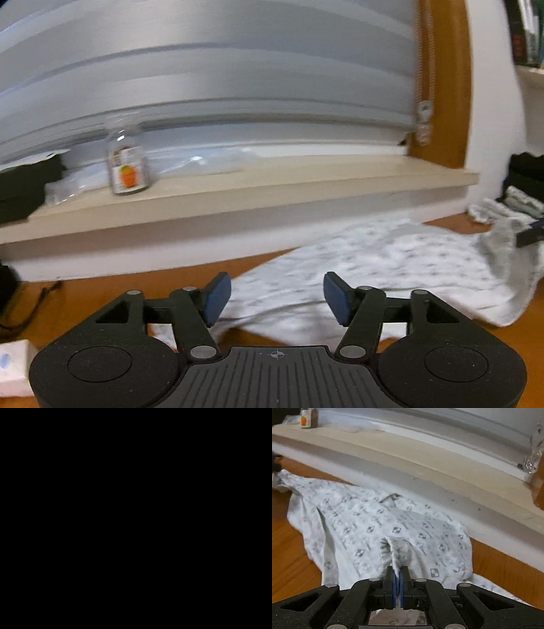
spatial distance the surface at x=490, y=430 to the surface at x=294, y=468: 48.2 centimeters.
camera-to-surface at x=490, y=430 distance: 34.3 centimeters.
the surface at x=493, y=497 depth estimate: 27.8 centimeters.
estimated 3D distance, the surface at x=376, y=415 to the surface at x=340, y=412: 11.8 centimeters.
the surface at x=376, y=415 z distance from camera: 45.8 centimeters.
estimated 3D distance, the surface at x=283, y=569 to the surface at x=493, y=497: 31.0 centimeters.
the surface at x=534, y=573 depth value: 30.8 centimeters.
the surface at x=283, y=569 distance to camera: 23.2 centimeters.
